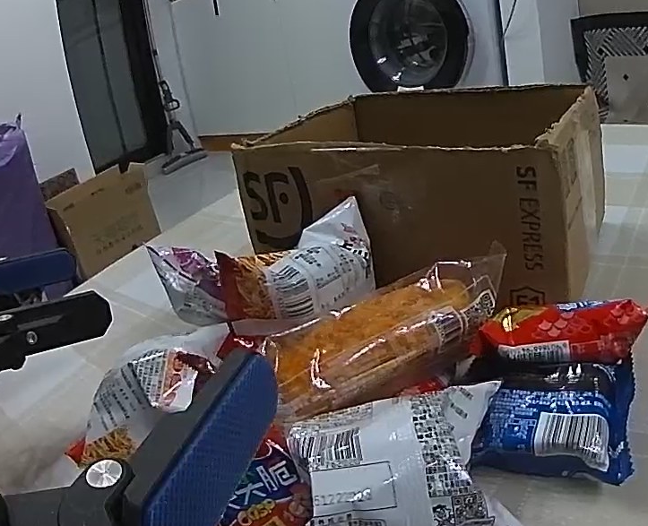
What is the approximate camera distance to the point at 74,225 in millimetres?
1643

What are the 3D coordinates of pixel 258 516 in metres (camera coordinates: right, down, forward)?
(-0.031, 0.095, 0.194)

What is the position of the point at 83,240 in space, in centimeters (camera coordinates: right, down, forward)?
(-79.4, -5.0, 167.3)

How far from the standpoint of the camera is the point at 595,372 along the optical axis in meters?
0.221

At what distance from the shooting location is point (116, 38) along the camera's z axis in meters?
2.830

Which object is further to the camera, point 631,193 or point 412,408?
point 631,193

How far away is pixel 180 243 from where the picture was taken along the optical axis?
1.833ft

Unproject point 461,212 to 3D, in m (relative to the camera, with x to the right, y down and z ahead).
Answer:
(0.069, -0.025, 0.270)

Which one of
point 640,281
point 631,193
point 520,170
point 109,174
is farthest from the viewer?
point 109,174

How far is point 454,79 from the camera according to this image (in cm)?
199.0

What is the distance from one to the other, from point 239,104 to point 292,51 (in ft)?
1.760

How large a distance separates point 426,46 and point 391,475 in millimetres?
2163

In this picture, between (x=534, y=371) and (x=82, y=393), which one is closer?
(x=534, y=371)

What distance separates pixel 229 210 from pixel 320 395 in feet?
1.419

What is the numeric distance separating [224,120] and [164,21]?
711 millimetres

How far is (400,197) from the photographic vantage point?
286 mm

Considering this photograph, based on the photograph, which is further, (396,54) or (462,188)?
(396,54)

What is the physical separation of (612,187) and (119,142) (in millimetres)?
3015

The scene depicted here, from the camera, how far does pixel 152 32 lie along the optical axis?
2.912 metres

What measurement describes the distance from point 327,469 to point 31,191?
5.407ft

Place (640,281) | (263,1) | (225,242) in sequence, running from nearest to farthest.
(640,281)
(225,242)
(263,1)

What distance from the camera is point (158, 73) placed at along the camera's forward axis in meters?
3.011

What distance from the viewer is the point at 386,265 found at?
31.4 centimetres
